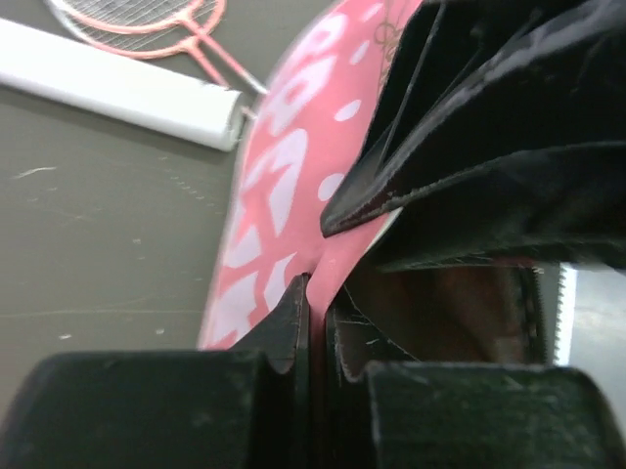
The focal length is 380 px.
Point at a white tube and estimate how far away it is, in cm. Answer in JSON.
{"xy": [60, 68], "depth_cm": 38.4}
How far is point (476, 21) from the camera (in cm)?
8.9
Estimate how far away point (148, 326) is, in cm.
38.6
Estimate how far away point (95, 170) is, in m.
0.416
